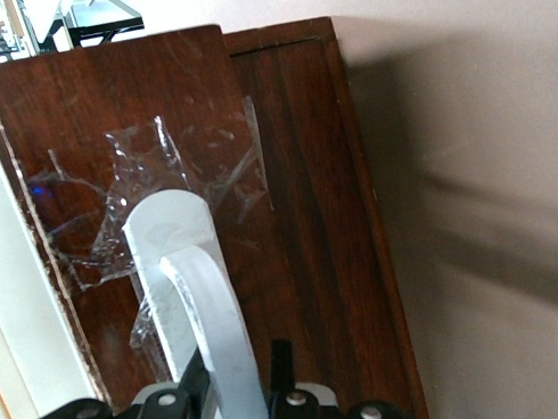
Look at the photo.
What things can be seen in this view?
Dark brown wood panels, clear plastic film, a white curved piece, black gripper parts, a plain wall
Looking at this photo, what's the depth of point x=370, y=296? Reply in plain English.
Roughly 32.1 centimeters from the viewpoint.
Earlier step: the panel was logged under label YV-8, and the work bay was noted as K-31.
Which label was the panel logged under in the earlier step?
The panel was logged under label YV-8.
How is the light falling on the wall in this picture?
The wall is lit unevenly, with soft dark shadows across it.
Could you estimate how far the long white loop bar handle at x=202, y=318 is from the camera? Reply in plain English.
The depth is 12.7 centimeters.
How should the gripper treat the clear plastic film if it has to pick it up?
Pinch a loose edge gently and lift slowly so the thin film doesn't tear or slip.
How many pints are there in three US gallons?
24 pints
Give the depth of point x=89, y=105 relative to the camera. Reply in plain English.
Its depth is about 14.3 centimeters.
